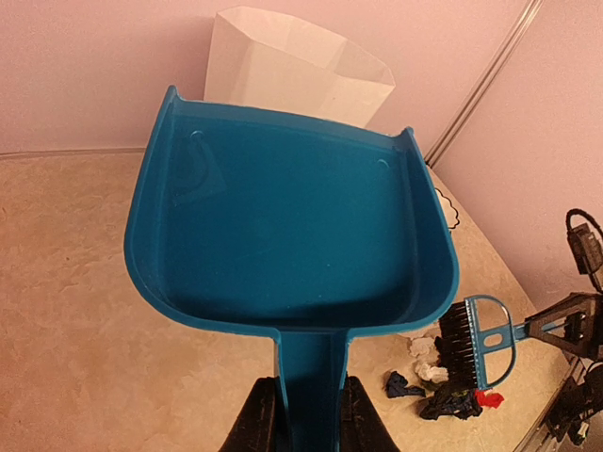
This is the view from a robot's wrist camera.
> Would the spot at (x=322, y=368) be more than 10 cm from the camera in this shot?
[A] Yes
[B] No
[B]
> Depth reading at the spot at (x=92, y=184)?
[A] 30.3 cm
[B] 64.3 cm
[C] 44.1 cm
[C]
> What's the distance to the spot at (x=166, y=387) from the camera position?
[A] 30.7 cm
[B] 62.3 cm
[A]
> How far is the spot at (x=515, y=163) from where the picture was taken?
[A] 158.7 cm
[B] 328.2 cm
[C] 678.8 cm
[D] 76.7 cm
[D]
> For this image, determine the depth of the spot at (x=415, y=382).
[A] 27.8 cm
[B] 18.3 cm
[C] 64.4 cm
[D] 42.4 cm
[D]
> Depth of the spot at (x=495, y=397) from the viewer?
[A] 94.8 cm
[B] 140.3 cm
[C] 43.3 cm
[D] 64.0 cm
[C]
